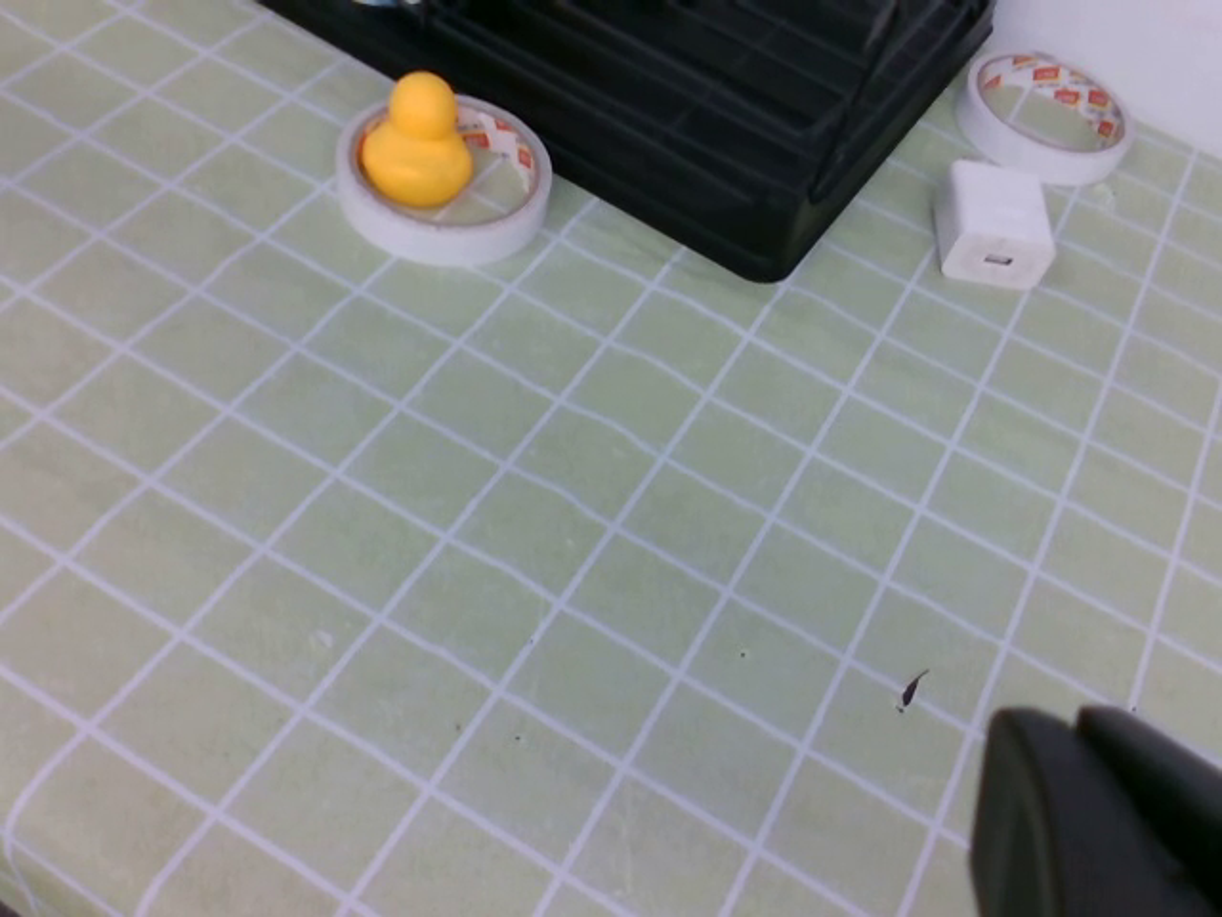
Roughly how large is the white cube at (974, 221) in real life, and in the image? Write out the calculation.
Real size ≈ 5.3 cm
Endpoints: (933, 214), (1050, 235)
Size in the image = √((1050 - 933)² + (235 - 214)²) = 119 px
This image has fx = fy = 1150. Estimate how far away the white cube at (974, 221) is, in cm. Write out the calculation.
Distance = focal length × real size / size in the image = 1150 × 5.3 / 119 = 51.2 cm
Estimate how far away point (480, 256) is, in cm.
49.2
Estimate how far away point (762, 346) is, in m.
0.494
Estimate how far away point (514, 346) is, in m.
0.470
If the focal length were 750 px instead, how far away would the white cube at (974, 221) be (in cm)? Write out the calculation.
Distance = focal length × real size / size in the image = 750 × 5.3 / 119 = 33.4 cm
